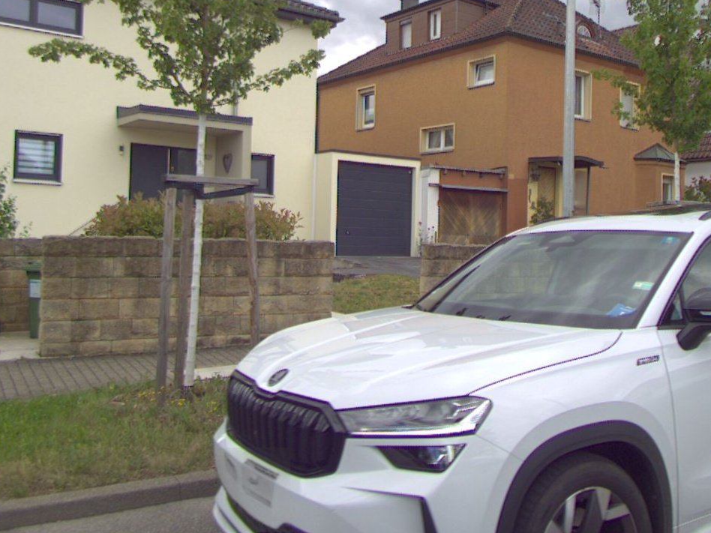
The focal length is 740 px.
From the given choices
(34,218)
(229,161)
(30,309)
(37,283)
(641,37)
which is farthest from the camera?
(229,161)

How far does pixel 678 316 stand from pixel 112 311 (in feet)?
21.9

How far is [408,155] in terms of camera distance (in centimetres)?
2031

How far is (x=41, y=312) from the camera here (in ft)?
26.3

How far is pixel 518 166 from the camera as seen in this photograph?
21.7m

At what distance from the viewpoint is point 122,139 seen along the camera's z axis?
16411 mm

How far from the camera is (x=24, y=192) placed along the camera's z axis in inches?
603

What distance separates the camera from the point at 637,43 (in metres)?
8.81

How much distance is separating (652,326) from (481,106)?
1956cm

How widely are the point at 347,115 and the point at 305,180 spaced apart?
8.74 metres

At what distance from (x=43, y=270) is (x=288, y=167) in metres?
11.4

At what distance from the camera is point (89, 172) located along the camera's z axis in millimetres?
16081

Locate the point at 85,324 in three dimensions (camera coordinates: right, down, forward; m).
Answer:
(-2.98, 0.61, 8.22)

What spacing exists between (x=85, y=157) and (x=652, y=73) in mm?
11915

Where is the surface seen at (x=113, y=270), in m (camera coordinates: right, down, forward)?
(-2.73, 0.04, 8.35)

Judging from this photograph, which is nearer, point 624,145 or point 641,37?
point 641,37

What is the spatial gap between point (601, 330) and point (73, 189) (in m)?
14.8

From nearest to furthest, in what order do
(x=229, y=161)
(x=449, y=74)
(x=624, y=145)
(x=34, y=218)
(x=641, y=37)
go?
(x=641, y=37) < (x=34, y=218) < (x=229, y=161) < (x=449, y=74) < (x=624, y=145)

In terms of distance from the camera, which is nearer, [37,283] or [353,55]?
[37,283]

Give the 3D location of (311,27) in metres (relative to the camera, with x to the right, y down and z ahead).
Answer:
(-0.34, -1.78, 5.61)

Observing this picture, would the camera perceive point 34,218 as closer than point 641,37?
No

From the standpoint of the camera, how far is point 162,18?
5014 millimetres

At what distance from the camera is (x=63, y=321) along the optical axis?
8107 mm
